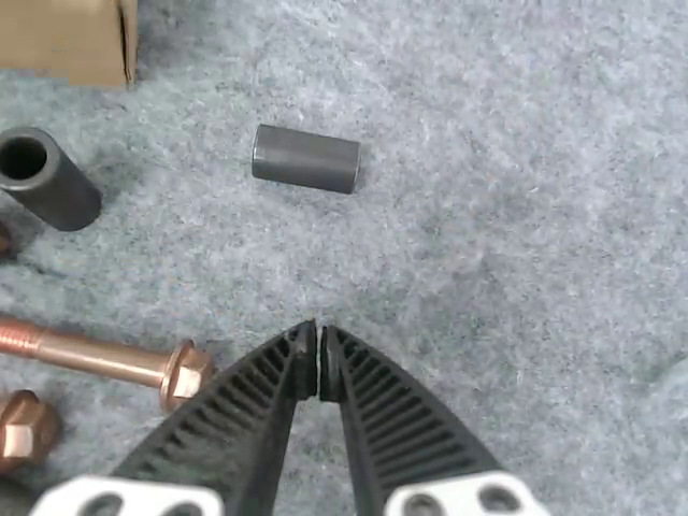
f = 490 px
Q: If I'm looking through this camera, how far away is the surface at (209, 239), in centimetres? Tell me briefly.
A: The estimated depth of the surface at (209, 239) from the camera is 15.3 centimetres.
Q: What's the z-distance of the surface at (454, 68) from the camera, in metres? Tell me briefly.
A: Measured from the camera, the surface at (454, 68) is 0.184 metres away.
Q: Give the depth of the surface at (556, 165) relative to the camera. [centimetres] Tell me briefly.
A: Looking through the camera, the surface at (556, 165) is about 17.9 centimetres away.
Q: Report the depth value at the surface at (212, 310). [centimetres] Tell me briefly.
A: Looking through the camera, the surface at (212, 310) is about 14.9 centimetres away.
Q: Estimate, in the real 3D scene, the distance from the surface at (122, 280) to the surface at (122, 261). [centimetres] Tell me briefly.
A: Straight-line distance, the surface at (122, 280) to the surface at (122, 261): 0.6 centimetres.
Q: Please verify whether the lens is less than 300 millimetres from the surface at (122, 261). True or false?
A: True
